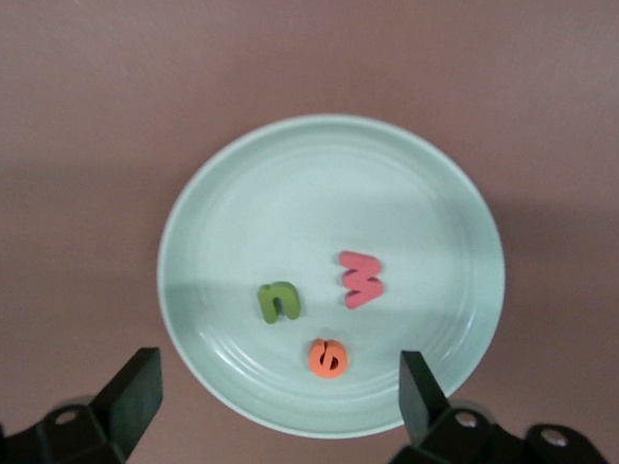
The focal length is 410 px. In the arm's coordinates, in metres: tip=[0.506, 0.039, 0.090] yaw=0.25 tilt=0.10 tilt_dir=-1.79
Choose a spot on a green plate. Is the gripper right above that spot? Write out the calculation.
Green plate: pixel (306, 189)
Going straight down, the gripper lands at: (298, 278)
Gap right in the image: about 0.006 m
Gap up in the image: about 0.056 m
Image right, in the arm's axes = (cos(yaw), sin(yaw)) = (cos(0.25), sin(0.25)) = (0.969, 0.247)
Image up, in the arm's axes = (-sin(yaw), cos(yaw)) = (-0.247, 0.969)
Move = gap right * image right + gap up * image up = 0.006 * (0.969, 0.247) + 0.056 * (-0.247, 0.969) = (-0.008, 0.056) m
New position = tip + move = (0.506, 0.039) + (-0.008, 0.056) = (0.498, 0.095) m
Length of the move = sqrt((-0.008)^2 + 0.056^2) = 0.057 m
Lined up (within 0.02 m)? 0.057 >= 0.02, so no
